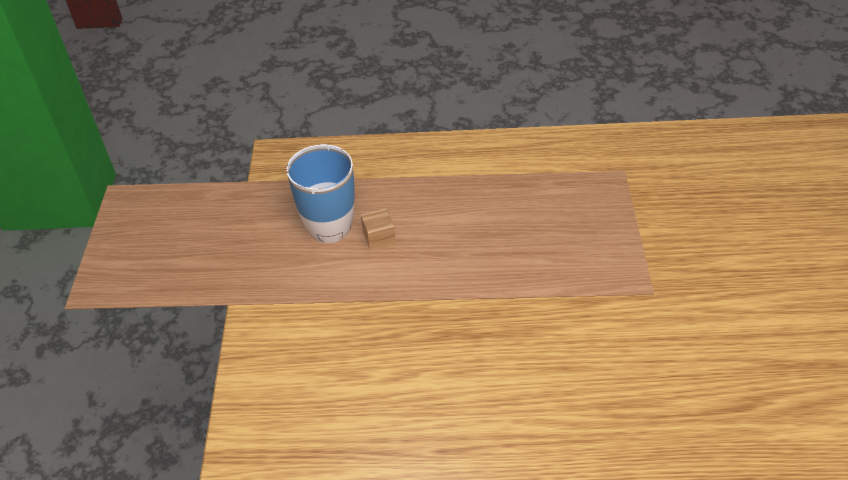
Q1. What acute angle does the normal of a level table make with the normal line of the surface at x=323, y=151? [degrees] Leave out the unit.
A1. 89

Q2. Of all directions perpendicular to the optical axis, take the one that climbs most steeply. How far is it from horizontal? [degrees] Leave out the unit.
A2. 43

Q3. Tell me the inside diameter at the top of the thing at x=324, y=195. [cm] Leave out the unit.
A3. 7.2

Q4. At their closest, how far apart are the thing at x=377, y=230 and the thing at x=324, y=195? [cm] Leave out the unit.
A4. 1.0

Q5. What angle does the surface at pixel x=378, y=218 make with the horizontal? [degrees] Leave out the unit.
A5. 0

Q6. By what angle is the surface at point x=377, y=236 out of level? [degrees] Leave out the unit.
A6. 89

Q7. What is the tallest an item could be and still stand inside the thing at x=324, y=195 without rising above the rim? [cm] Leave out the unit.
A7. 9.5

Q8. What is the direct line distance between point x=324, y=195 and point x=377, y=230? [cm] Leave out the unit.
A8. 7.9

